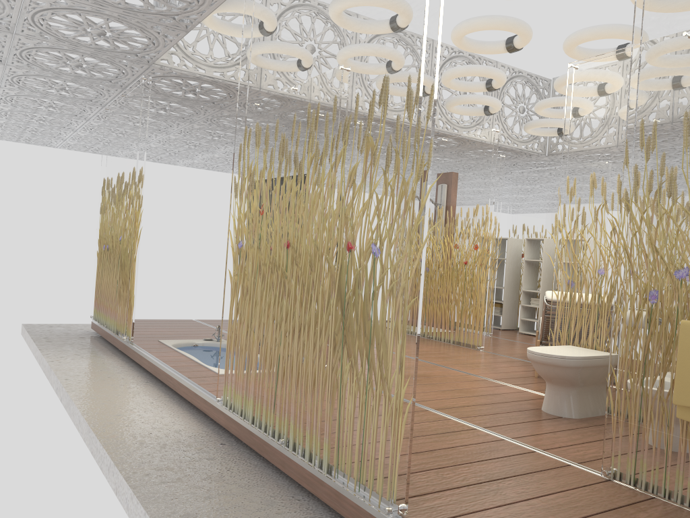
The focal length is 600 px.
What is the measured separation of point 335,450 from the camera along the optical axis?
256 cm

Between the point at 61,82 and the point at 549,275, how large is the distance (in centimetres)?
711

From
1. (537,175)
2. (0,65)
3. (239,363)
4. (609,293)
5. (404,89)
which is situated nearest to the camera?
(404,89)

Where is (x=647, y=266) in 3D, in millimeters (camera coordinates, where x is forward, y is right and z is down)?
(2745, 1388, 32)

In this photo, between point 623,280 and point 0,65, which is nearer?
point 623,280

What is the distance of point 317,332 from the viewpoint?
2747 mm

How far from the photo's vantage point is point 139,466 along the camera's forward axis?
3045 millimetres

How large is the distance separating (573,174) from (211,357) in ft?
11.6

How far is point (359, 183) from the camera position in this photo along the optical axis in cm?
253

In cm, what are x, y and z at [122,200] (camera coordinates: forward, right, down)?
(627, -234, -61)

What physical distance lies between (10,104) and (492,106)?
21.7 ft

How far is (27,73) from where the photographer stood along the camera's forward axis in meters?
6.74

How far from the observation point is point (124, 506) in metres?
2.82

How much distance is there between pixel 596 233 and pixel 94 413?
3.71m

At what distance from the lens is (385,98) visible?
2405 millimetres

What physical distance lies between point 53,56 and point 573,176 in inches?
202

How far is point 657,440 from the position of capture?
266 centimetres

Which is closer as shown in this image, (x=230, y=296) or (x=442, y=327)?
(x=230, y=296)

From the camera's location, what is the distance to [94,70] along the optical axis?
644cm

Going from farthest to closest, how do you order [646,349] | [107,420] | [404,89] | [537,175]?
1. [537,175]
2. [107,420]
3. [646,349]
4. [404,89]

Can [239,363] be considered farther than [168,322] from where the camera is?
No

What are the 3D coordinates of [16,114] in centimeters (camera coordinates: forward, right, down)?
(917, -504, -221)

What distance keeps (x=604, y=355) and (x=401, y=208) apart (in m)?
2.52
